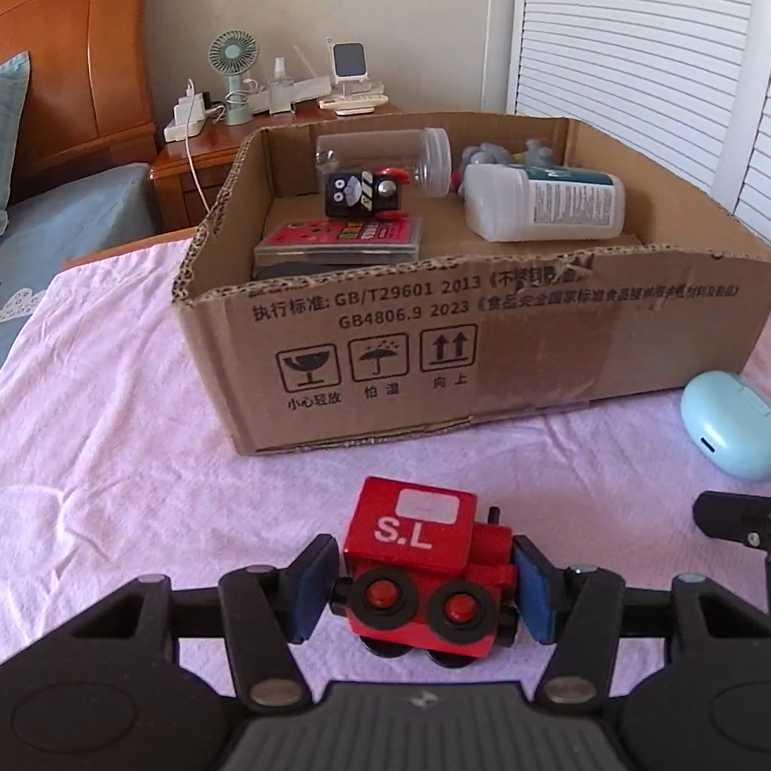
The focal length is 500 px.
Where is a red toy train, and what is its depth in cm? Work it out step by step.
Position in the image: (430, 577)
Edges: (345, 561), (514, 589)
Span in the image = √((514 - 345)² + (589 - 561)²) = 171 px
True span ≈ 4.6 cm
Depth = focal length · true span / span in the image = 500 · 4.6 / 171 = 13.5 cm
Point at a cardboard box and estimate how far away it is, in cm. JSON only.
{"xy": [471, 333], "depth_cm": 16.7}
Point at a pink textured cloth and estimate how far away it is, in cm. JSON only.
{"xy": [100, 472], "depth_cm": 18.4}
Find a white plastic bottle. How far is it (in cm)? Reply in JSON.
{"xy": [512, 203], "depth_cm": 24.5}
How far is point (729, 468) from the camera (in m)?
0.181
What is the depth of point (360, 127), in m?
0.314
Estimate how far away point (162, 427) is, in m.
0.203
